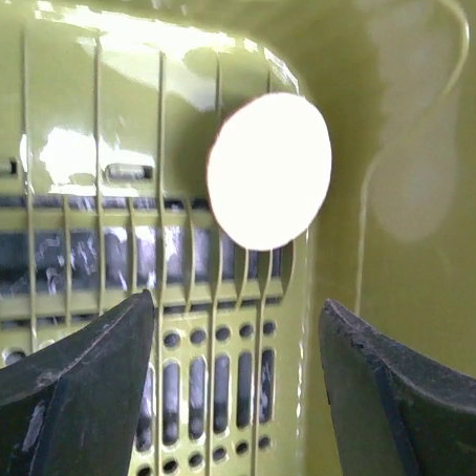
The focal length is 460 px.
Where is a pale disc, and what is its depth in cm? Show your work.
Position in the image: (271, 152)
Opposite edges: (268, 94), (268, 249)
Size in the image = 249 - 94 = 155 px
Real size ≈ 7.6 cm
Distance = focal length × real size / size in the image = 460 × 7.6 / 155 = 22.6 cm
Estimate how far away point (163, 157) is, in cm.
23.5
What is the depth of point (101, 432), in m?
0.099
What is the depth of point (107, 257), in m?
0.230
